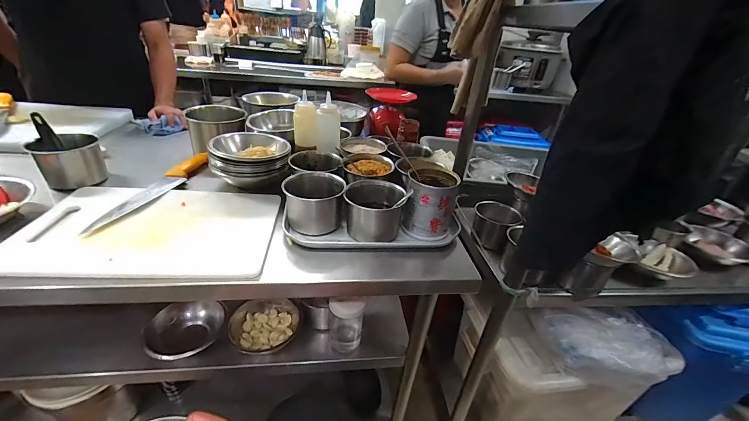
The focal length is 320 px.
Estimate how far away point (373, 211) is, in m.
0.595
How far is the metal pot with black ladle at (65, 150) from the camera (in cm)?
69.1
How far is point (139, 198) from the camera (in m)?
0.661
